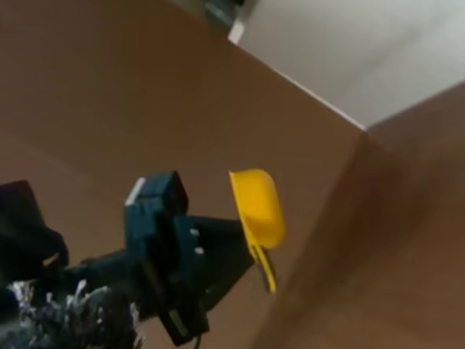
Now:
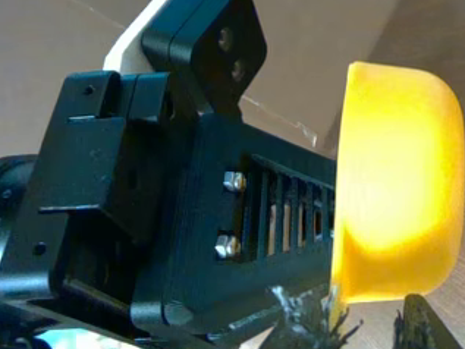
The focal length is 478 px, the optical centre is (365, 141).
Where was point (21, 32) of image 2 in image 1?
hidden
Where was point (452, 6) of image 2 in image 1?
[388, 173]
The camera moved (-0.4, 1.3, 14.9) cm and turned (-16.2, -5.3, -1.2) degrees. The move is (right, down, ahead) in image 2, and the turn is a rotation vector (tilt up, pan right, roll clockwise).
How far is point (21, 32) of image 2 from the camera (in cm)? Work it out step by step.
Same point in image 1: hidden, so can't triangulate
Depth by eye ≈ 74.1 cm
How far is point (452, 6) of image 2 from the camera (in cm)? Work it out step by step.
Same point in image 1: (388, 173)
Lens distortion: small
Corrected for the turn = (388, 173) rotated by (16.2, 5.3, 1.2) degrees = (435, 37)
Disparity in y = 37 - 6 = 31 px
Pixels from centre = 37 - 141 = -104 px
Depth = (focal length · move down - pixels from centre · move ahead) / disparity = (478 · 1.3 - (-104) · 14.9) / 31 = (621.4 - (-1549.6)) / 31 = 2171 / 31 = 70.0 cm
